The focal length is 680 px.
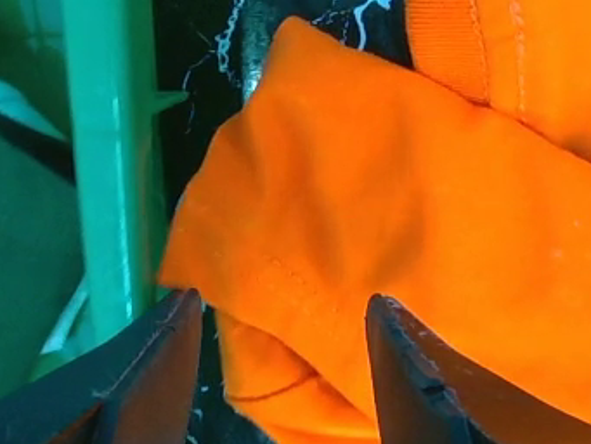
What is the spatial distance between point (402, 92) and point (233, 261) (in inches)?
2.15

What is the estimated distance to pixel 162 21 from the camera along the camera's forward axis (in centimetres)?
17.8

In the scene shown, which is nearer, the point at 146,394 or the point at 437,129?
the point at 146,394

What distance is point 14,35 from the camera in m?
0.18

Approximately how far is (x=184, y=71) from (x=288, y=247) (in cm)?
5.8

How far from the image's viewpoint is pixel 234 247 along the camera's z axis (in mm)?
153

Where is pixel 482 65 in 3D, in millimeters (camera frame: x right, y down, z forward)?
(41, -35, 150)

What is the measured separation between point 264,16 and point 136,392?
11.1 cm

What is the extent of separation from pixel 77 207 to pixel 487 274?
0.10 metres

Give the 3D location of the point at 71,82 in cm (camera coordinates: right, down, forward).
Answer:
(-4.0, -2.5, 11.9)

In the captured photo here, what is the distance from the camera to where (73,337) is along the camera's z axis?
0.20 metres

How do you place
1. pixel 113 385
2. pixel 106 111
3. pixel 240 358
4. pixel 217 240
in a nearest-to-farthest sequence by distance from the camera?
1. pixel 113 385
2. pixel 106 111
3. pixel 217 240
4. pixel 240 358

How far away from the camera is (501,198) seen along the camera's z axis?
6.02 inches

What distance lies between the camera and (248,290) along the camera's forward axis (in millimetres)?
160

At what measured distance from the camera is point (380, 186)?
15.6cm

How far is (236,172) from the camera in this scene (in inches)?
5.93

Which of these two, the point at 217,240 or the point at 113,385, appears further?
the point at 217,240

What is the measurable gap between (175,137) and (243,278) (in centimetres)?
5.1

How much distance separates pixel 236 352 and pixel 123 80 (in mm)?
83

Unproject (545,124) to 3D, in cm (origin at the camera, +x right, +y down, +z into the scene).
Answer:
(5.7, -2.2, 15.6)

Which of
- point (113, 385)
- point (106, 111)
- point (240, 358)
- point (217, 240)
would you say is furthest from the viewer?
point (240, 358)

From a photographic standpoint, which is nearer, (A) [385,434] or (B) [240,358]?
(A) [385,434]

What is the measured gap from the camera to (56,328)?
0.19 m
